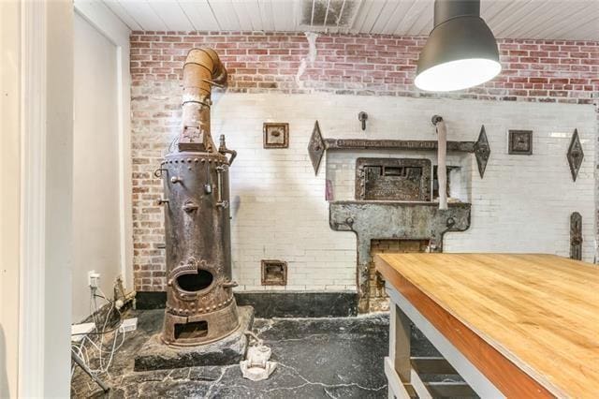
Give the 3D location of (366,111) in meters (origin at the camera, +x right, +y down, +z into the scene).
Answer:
(0.70, -0.92, 2.99)

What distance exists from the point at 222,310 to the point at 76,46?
2.42 metres

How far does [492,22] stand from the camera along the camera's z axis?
274cm

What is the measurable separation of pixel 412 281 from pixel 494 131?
2625 millimetres

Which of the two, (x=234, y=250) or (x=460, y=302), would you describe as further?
(x=234, y=250)

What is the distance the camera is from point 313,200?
299cm

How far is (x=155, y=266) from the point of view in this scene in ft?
9.98

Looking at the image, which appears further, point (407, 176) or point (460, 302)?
point (407, 176)

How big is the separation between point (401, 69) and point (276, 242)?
2255mm

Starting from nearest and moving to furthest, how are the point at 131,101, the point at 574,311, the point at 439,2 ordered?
the point at 574,311 < the point at 439,2 < the point at 131,101

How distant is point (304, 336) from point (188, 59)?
2.62 m

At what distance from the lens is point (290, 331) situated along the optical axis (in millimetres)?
2674

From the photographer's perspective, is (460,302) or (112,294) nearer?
(460,302)

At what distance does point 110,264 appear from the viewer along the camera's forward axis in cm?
273

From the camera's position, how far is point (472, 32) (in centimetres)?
147

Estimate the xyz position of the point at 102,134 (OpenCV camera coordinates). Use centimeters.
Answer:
(-182, -60, 263)

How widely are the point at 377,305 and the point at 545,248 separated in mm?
1914

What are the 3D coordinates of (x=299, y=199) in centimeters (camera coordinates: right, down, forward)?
(0, 0, 299)

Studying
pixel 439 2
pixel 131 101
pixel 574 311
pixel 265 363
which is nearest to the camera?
pixel 574 311

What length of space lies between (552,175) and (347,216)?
89.1 inches

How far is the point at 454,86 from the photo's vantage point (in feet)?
5.67

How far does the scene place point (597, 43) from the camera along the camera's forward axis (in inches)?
122

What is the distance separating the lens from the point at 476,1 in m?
1.55
